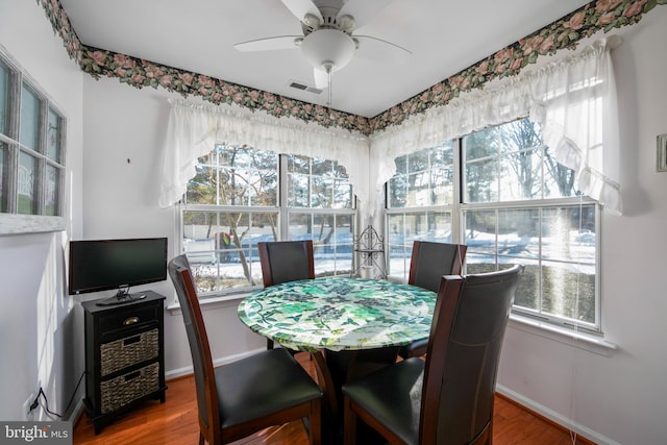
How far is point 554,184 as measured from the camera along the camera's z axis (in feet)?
6.21

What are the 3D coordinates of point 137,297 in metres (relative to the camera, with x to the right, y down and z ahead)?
(-1.38, 0.53, 1.95)

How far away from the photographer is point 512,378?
79.3 inches

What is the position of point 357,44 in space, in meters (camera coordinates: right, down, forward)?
(0.15, -1.06, 1.65)

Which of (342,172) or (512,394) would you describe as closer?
(512,394)

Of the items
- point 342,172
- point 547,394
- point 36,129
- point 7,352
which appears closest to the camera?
point 7,352

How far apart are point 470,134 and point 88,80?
10.0 feet

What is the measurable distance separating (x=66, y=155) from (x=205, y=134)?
934mm

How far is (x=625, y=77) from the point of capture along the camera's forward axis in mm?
1529

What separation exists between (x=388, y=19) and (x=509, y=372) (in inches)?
101

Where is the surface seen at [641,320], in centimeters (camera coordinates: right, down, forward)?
(164, 52, 148)

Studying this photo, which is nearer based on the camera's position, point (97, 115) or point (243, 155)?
point (97, 115)

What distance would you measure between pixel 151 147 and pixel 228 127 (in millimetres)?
638

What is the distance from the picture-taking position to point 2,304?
3.60 feet

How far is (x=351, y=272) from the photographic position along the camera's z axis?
11.1 ft

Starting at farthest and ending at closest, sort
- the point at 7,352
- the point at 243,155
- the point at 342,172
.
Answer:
the point at 342,172, the point at 243,155, the point at 7,352

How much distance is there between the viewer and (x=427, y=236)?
2.88m

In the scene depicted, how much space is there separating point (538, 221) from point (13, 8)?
9.88 feet

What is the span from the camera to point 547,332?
1.83 m

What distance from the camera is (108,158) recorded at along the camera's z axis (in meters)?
2.11

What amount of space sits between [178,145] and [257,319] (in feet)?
5.54

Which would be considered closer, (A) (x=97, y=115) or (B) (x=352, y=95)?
(A) (x=97, y=115)

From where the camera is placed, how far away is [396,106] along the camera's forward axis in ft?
10.0
